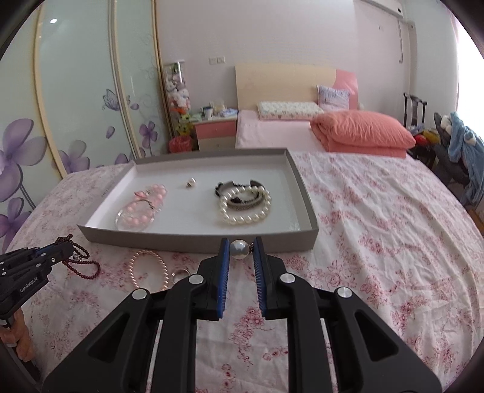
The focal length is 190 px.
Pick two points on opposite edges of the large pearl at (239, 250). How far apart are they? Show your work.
True size ≈ 1.4 cm
Endpoints: (239, 239), (239, 259)
Apparent size = 259 − 239 = 20 px
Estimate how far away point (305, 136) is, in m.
1.286
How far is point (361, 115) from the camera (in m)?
0.976
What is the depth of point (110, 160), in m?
1.139
